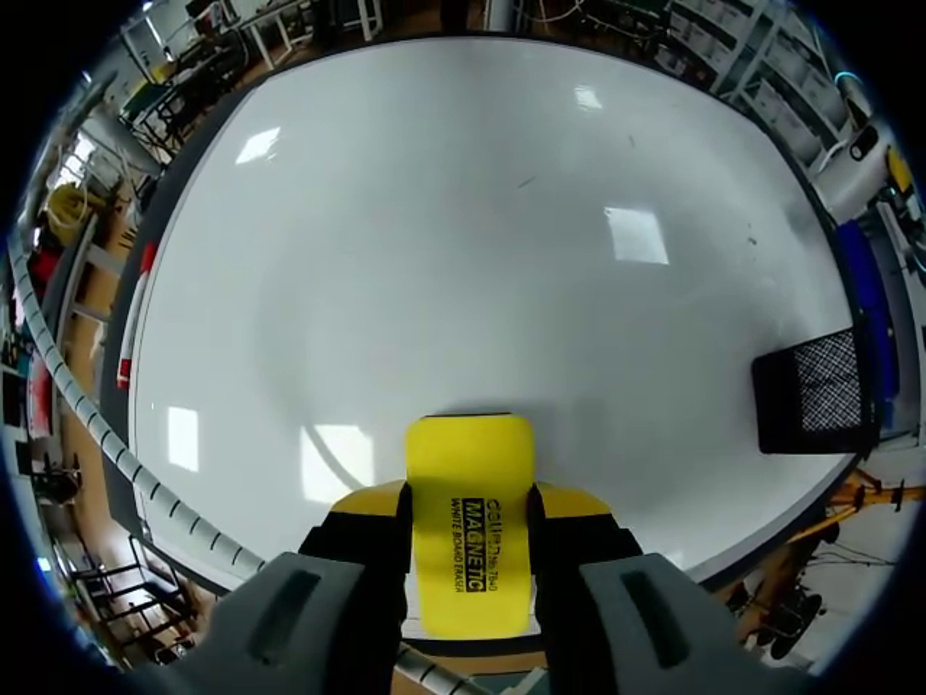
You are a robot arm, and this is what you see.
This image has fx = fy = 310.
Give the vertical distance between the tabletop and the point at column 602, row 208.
Its height is 0.0 cm.
